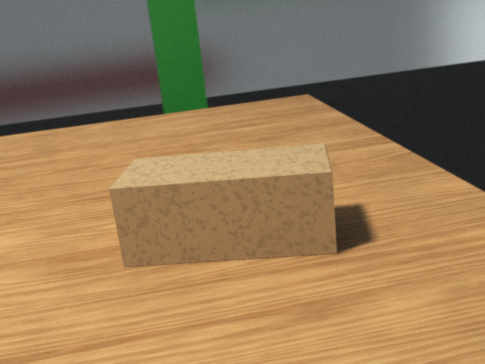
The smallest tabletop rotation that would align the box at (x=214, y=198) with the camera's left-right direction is 4°.
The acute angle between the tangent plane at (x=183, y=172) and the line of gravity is 90°.
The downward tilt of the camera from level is 19°.
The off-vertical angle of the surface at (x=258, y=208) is 0°.
